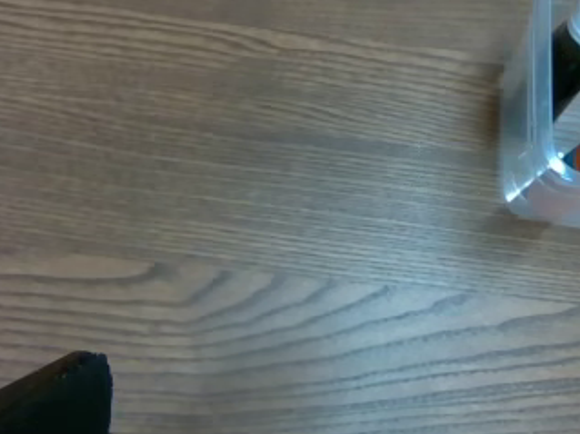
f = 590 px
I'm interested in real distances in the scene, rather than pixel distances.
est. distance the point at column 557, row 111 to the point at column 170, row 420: 27.7 centimetres.
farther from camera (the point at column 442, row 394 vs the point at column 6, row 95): The point at column 6, row 95.
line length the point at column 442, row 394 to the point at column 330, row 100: 19.3 centimetres.
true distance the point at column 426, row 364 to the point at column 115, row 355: 17.2 centimetres.
